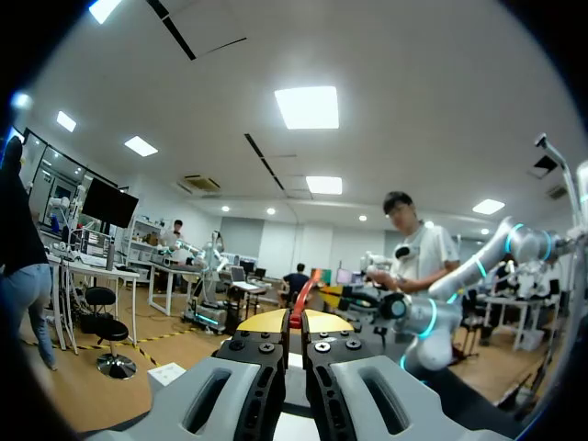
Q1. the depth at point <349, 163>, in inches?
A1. about 105.8 inches

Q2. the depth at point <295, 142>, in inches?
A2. about 94.6 inches

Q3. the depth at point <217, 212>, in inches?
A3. about 214.3 inches

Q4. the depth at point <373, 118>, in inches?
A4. about 68.4 inches

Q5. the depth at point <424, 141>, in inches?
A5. about 72.7 inches

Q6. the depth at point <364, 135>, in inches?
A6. about 80.8 inches

